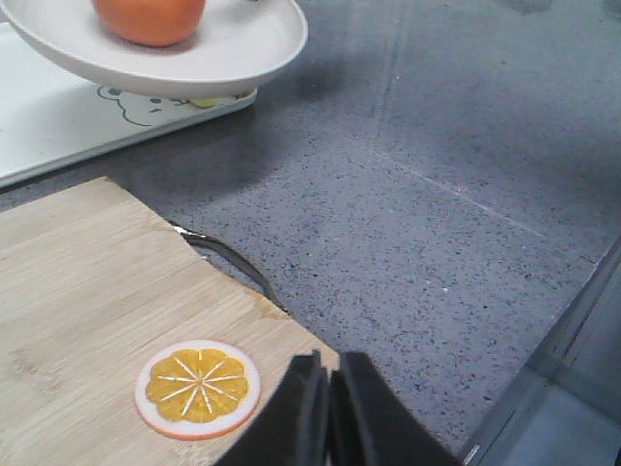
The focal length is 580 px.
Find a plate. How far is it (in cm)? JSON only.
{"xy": [245, 41], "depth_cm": 42.6}
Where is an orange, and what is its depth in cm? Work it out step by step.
Location: (147, 23)
Endpoints: (105, 23), (198, 23)
Size in the image = 198 - 105 = 93 px
Actual size: about 6.0 cm
Distance from the camera = focal length * actual size / size in the image = 580 * 6.0 / 93 = 37.4 cm
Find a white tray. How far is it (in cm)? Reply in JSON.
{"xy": [27, 118], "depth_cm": 47.6}
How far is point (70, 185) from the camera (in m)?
0.418
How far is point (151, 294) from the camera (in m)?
0.322
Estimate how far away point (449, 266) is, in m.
0.398
